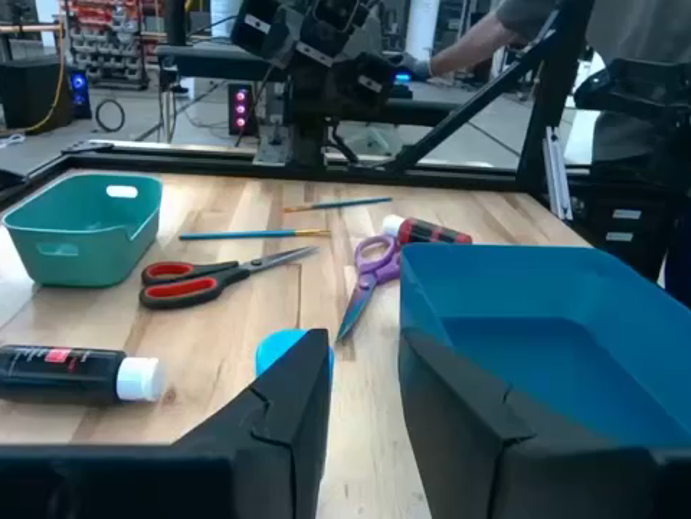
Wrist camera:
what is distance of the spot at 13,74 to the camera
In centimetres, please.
387.2 centimetres
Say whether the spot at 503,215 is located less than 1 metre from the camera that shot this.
Yes
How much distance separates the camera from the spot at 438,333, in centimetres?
29.5 centimetres
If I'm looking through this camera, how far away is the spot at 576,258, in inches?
16.1 inches
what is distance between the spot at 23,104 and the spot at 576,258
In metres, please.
4.888 metres
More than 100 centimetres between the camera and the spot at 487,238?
No
